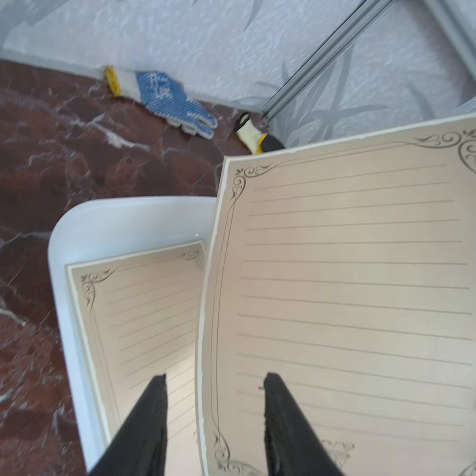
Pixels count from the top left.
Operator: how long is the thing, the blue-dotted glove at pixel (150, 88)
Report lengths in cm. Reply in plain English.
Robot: I'd say 21.1 cm.
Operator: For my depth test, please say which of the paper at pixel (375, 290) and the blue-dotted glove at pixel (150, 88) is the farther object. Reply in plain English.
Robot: That's the blue-dotted glove.
